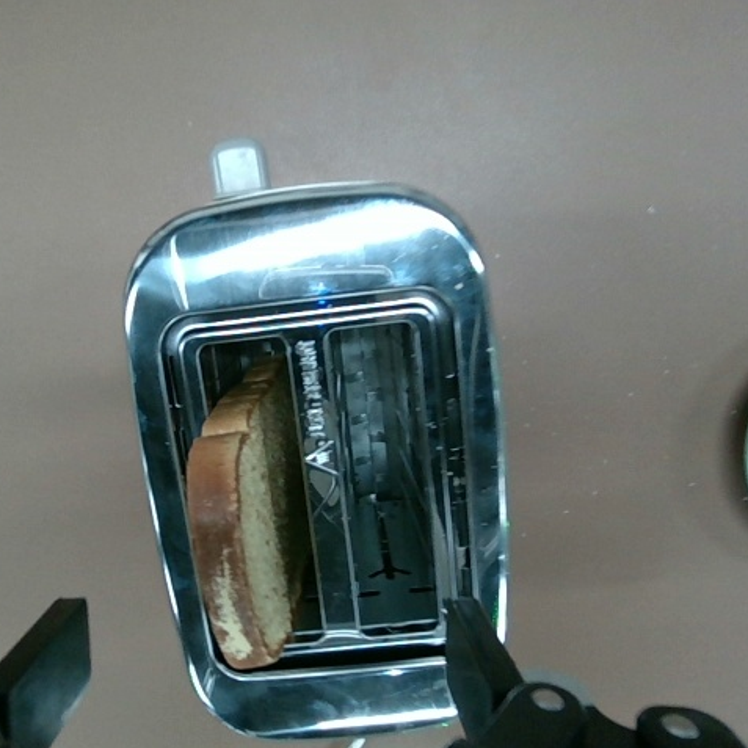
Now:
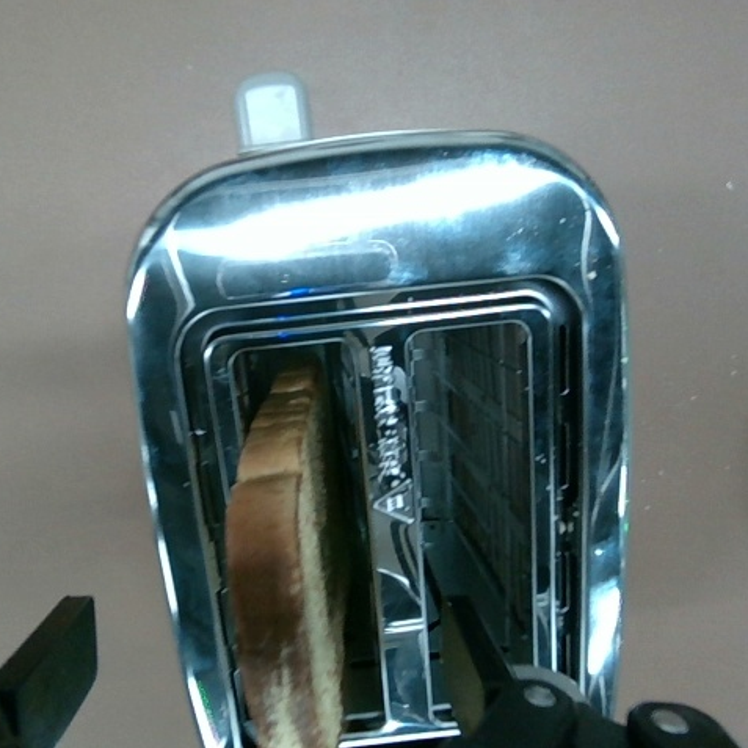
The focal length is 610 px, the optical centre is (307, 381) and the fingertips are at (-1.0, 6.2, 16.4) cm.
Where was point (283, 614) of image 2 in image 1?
[224, 524]
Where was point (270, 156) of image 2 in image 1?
[222, 205]
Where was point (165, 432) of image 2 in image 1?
[151, 405]
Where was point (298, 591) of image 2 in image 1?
[235, 509]
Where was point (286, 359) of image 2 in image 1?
[255, 357]
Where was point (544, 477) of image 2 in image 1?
[435, 439]
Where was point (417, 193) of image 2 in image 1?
[327, 229]
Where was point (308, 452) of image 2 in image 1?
[261, 422]
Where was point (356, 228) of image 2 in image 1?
[284, 255]
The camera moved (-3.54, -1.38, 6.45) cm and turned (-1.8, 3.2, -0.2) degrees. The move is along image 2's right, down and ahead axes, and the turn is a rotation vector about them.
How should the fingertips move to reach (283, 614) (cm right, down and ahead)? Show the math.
Same point in image 1: (224, 524)
Lens distortion: small
Without the rotation = (224, 524) rotated by (1.8, -3.2, 0.2) degrees = (189, 505)
Shift in y = 505 - 614 = -109 px
Pixels from centre = 505 - 381 = 124 px
Depth = (focal length * move down - pixels from centre * move ahead) / shift = (610 * (-1.38) - 124 * 6.45) / (-109) = (-841.8 - 799.8) / (-109) = -1641.6 / (-109) = 15.1 cm
Right of the camera = (x - centre x) * depth / focal length = (283 - 307) * 15.1 / 610 = -0.6 cm
Down from the camera = (y - centre y) * depth / focal length = (614 - 381) * 15.1 / 610 = 5.8 cm
From the fingertips = (right, down, depth) - fingertips = (-0.6, 5.8, 15.1) - (-1.0, 6.2, 16.4) = (0.4, -0.4, -1.3) cm
Would closing now pinch that exact spot? yes
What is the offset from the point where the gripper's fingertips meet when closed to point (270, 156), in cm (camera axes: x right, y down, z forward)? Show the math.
Same point in image 1: (222, 205)
Lens distortion: small
Without the rotation = (222, 205) rotated by (1.8, -3.2, 0.2) degrees = (187, 182)
Shift in x = 187 - 270 = -83 px
Pixels from centre = 187 - 307 = -120 px
Depth = (focal length * move right - pixels from centre * move ahead) / shift = (610 * (-3.54) - (-120) * 6.45) / (-83) = (-2159.4 - (-774)) / (-83) = -1385.4 / (-83) = 16.7 cm
Right of the camera = (x - centre x) * depth / focal length = (270 - 307) * 16.7 / 610 = -1.0 cm
Down from the camera = (y - centre y) * depth / focal length = (156 - 381) * 16.7 / 610 = -6.2 cm
From the fingertips = (right, down, depth) - fingertips = (-1.0, -6.2, 16.7) - (-1.0, 6.2, 16.4) = (0.0, -12.4, 0.3) cm
Would closing now pinch that exact spot? no
